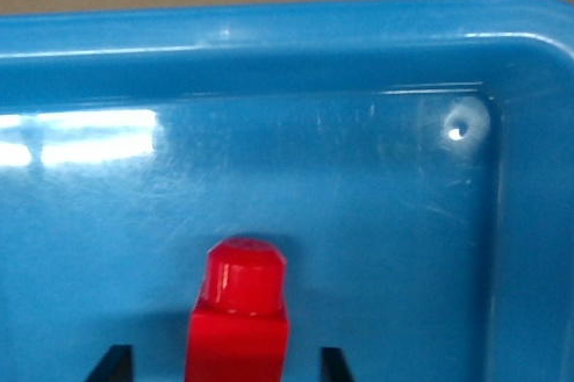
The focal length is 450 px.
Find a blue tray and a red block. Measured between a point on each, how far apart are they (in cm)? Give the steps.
Blue tray: at (424, 148), depth ≈ 16.1 cm
Red block: at (238, 333), depth ≈ 14.1 cm
Gap in the image plane ≈ 9.0 cm
Depth gap = 16.1 - 14.1 = 2.0 cm
Total distance = √(gap in the image plane² + depth gap²) = √(9.0² + 2.0²) = 9.2 cm
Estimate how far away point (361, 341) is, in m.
0.17
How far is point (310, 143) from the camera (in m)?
0.16
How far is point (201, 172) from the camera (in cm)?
16.2
